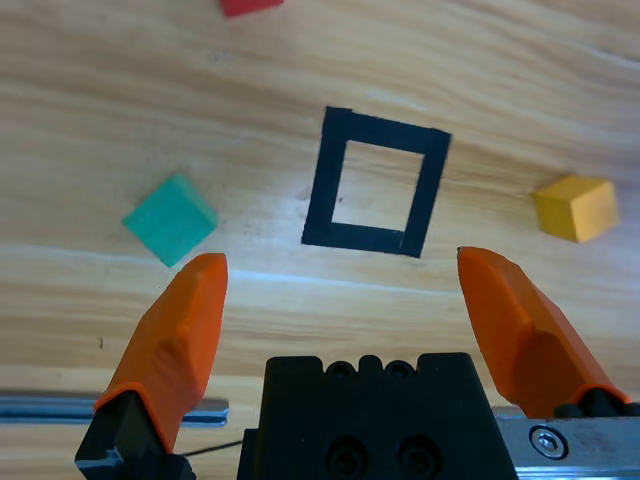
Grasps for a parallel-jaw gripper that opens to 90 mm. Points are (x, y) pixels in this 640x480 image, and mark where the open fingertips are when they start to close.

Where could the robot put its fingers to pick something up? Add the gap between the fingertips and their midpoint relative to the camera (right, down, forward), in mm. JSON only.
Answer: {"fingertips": [[541, 246], [583, 160]], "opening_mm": 79, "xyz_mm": [206, -33, 331]}

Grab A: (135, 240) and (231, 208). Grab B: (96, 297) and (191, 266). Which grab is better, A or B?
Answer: A

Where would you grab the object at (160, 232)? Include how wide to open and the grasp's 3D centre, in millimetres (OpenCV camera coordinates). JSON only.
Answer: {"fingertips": [[135, 258], [218, 169]], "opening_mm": 84, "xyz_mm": [-97, -20, 268]}

